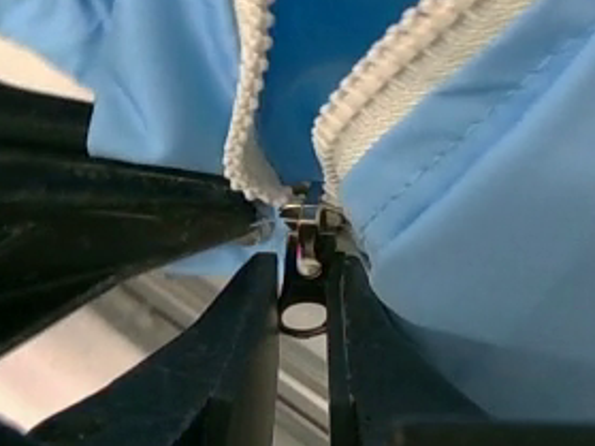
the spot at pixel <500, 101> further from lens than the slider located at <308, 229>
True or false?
false
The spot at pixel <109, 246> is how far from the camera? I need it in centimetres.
15.6 centimetres
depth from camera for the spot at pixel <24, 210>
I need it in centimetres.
14.1 centimetres
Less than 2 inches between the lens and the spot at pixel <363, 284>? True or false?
false
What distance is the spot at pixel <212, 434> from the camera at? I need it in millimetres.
75 millimetres
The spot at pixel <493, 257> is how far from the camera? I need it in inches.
4.8 inches
